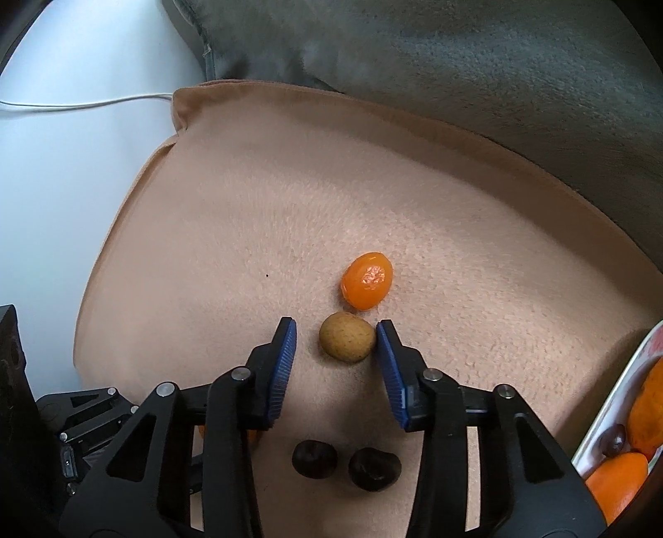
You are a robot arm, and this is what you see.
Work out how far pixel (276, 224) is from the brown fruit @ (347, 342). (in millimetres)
88 millimeters
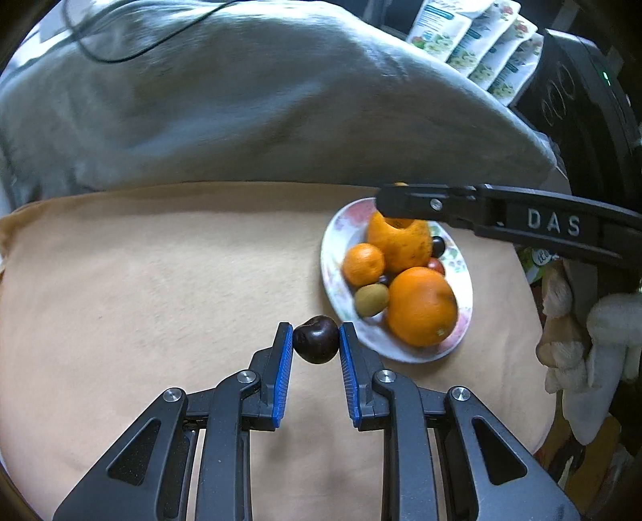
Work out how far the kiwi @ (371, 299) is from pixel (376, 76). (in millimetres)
185 millimeters
